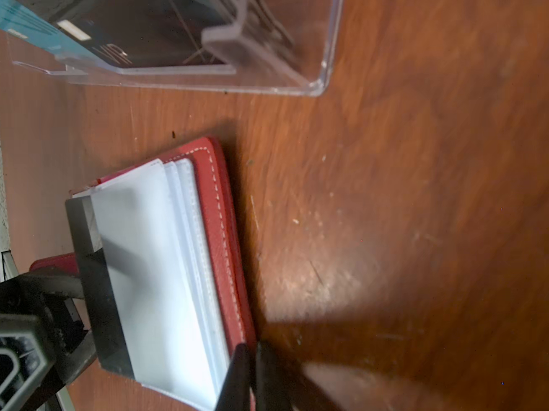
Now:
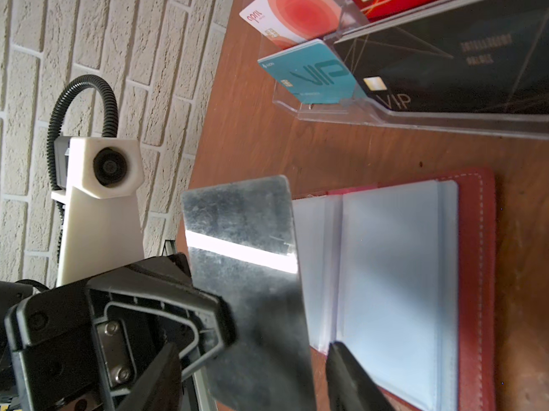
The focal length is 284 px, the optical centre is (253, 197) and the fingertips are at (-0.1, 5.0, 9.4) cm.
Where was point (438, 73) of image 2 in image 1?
[113, 15]
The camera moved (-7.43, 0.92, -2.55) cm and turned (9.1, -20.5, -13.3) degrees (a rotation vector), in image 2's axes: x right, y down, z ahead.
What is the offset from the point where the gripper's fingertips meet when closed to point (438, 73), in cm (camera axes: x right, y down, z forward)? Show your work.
In image 1: (113, 15)
Lens distortion: small
Corrected for the turn = (113, 15) rotated by (-9.1, 20.5, 13.3) degrees = (263, 72)
Parallax in x = 263 - 438 = -175 px
Pixels from centre = 263 - 253 = 10 px
Depth = (focal length * move right - pixels from centre * move ahead) / parallax = (284 * (-7.43) - 10 * (-2.55)) / (-175) = (-2110.12 - (-25.5)) / (-175) = -2084.62 / (-175) = 11.9 cm
Right of the camera ~ 7.9 cm
Down from the camera ~ -4.9 cm
From the fingertips = (right, down, depth) - fingertips = (7.9, -4.9, 11.9) - (-0.1, 5.0, 9.4) = (8.0, -9.9, 2.5) cm
Between the fingers? no
